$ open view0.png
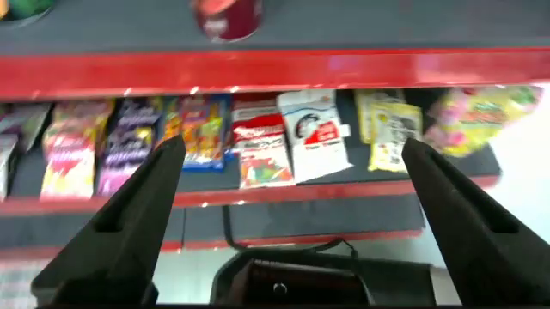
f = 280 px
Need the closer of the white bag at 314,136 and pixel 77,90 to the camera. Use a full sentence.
From the camera's viewpoint, the closer of the white bag at 314,136 and pixel 77,90 is pixel 77,90.
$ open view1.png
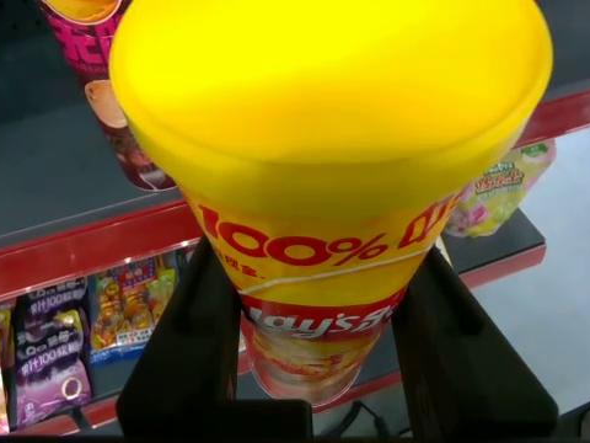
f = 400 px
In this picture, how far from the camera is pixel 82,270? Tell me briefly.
The camera sees pixel 82,270 at a depth of 30.3 cm.
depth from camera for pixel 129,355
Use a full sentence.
From where the picture was taken, pixel 129,355 is about 62.3 cm away.
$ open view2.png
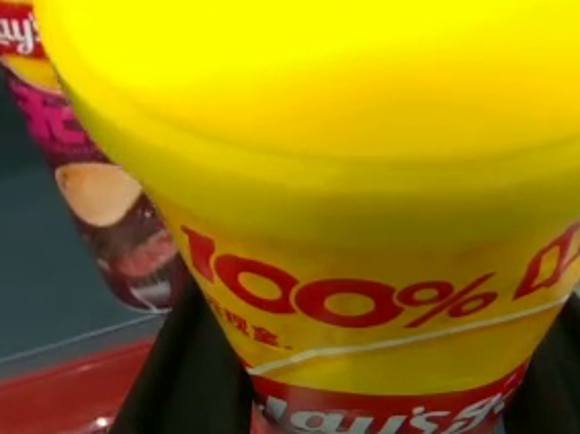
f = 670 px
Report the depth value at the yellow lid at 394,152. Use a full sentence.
In this image, the depth of the yellow lid at 394,152 is roughly 4.7 cm.
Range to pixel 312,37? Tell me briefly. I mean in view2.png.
The scene depth at pixel 312,37 is 5.2 cm.
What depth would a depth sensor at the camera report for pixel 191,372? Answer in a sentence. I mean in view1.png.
The distance between the camera and pixel 191,372 comes out to 6.9 cm.
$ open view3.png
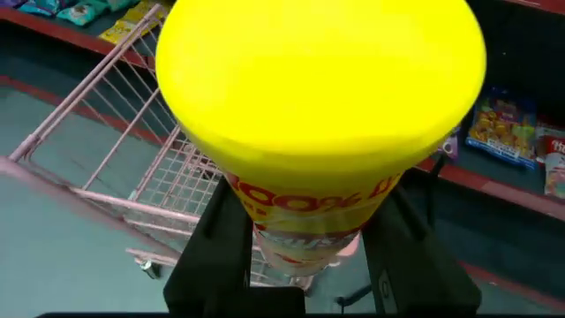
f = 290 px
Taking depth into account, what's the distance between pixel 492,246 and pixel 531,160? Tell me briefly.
The distance of pixel 492,246 from pixel 531,160 is about 48.8 cm.
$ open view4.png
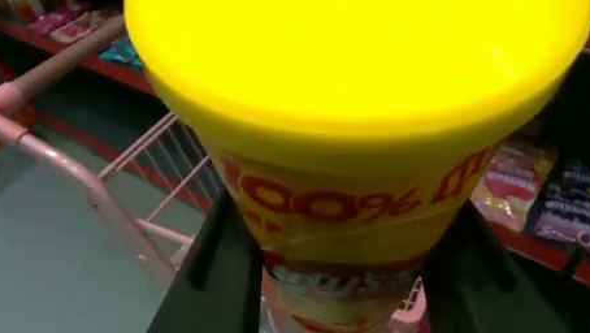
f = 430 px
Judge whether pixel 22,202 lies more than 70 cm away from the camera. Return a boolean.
True
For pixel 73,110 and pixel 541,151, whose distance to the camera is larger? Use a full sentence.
In terms of distance to the camera, between pixel 73,110 and pixel 541,151 the larger belongs to pixel 73,110.
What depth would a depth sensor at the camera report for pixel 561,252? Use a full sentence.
The estimated depth of pixel 561,252 from the camera is 76.6 cm.
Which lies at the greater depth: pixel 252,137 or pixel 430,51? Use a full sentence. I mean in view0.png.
Of pixel 252,137 and pixel 430,51, the one sitting further away is pixel 252,137.
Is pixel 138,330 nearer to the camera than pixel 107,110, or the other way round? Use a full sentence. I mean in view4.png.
Pixel 107,110 and pixel 138,330 differ in depth, and the closer of them is pixel 138,330.
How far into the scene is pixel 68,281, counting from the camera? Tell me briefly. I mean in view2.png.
The scene depth at pixel 68,281 is 35.3 cm.
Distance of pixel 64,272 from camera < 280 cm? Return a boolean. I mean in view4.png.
True
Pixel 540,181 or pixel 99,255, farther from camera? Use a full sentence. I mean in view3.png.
Between pixel 99,255 and pixel 540,181, the one that lies farther from the camera is pixel 99,255.
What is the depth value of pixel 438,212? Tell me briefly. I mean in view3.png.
Pixel 438,212 has a depth from the camera of 106.3 cm.
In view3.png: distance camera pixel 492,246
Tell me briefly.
In camera coordinates, pixel 492,246 has a depth of 102.9 cm.
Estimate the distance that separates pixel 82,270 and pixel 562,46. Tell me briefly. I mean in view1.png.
Pixel 82,270 and pixel 562,46 sit about 49.9 cm from each other.
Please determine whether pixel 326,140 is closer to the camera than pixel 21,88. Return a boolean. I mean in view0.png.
False
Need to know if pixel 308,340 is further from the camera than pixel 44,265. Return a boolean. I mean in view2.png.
False
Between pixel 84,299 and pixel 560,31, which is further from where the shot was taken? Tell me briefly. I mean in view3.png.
For pixel 560,31 versus pixel 84,299, the deeper object is pixel 84,299.
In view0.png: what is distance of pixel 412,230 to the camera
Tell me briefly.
Looking through the camera, pixel 412,230 is about 105.0 cm away.
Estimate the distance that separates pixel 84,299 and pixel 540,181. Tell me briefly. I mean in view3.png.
From pixel 84,299 to pixel 540,181 it is 139.7 cm.
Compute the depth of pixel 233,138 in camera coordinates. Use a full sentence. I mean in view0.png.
From where the picture was taken, pixel 233,138 is about 66.2 cm away.
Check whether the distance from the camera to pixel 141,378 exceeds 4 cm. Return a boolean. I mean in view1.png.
True
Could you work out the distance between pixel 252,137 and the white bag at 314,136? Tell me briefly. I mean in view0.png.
Straight-line distance, pixel 252,137 to the white bag at 314,136: 14.4 cm.
